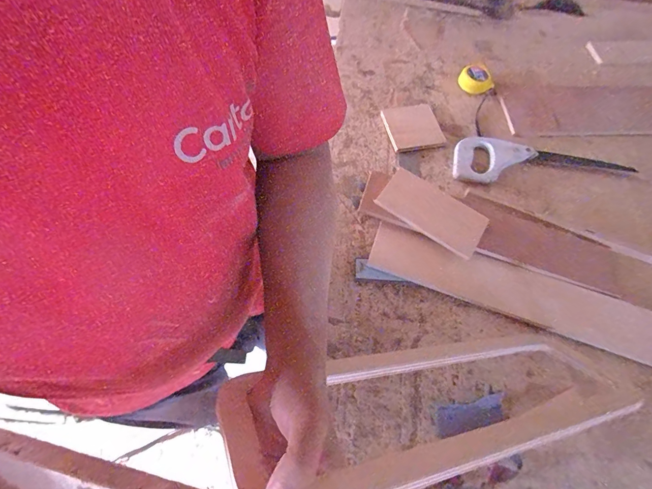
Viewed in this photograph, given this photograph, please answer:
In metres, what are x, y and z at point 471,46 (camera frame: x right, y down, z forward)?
(0.327, -0.445, 0.773)

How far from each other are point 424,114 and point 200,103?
18.94 inches

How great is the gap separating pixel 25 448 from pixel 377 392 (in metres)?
0.38

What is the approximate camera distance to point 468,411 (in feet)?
1.59

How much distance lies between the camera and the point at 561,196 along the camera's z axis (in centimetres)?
60.4

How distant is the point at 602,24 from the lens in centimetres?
75.0

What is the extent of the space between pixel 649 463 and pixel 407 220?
0.45 m

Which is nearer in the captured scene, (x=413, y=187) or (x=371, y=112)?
(x=413, y=187)

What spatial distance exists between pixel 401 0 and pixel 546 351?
82.9 cm

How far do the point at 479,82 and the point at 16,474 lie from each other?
2.800 feet

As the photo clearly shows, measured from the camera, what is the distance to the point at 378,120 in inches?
27.40

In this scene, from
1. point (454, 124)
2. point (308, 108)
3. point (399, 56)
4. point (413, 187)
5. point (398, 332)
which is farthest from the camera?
point (399, 56)

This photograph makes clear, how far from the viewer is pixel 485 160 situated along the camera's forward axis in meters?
0.63

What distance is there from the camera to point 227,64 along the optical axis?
0.34 meters

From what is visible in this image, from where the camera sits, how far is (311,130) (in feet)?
1.11

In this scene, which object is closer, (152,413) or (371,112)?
(152,413)

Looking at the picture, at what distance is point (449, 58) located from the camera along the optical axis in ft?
2.50

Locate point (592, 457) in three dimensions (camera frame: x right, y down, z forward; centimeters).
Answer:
(34.6, 27.7, 45.2)

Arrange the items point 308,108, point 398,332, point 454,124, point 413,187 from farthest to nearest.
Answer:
point 454,124 > point 413,187 > point 398,332 > point 308,108

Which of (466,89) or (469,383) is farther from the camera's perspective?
(466,89)

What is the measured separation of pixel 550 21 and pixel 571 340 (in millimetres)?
678

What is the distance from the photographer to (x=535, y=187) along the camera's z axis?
0.62m

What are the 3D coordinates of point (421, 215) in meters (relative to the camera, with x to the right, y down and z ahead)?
(0.155, -0.047, 0.561)
